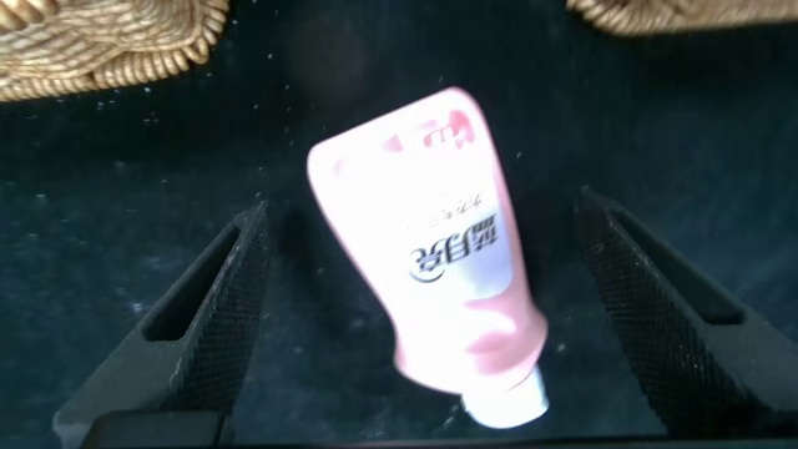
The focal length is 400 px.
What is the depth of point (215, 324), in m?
0.08
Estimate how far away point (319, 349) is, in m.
0.15
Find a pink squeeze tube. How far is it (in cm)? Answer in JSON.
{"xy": [405, 175], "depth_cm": 11.1}
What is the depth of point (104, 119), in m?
0.13
